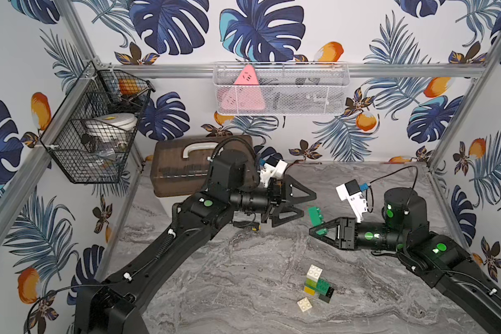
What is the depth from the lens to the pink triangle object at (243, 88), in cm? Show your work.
Opposite edges: (243, 67), (243, 109)
Real size ≈ 11.9 cm
Size in pixels = 109 - 67 = 42 px
Focal length ≈ 310 px
Distance from the camera = focal length · real size / size in pixels = 310 · 11.9 / 42 = 87.8 cm
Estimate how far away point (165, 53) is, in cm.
92.4
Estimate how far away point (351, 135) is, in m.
1.173
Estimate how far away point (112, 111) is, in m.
0.948
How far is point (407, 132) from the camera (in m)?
1.151
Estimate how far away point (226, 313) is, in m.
0.872
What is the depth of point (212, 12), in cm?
83.1
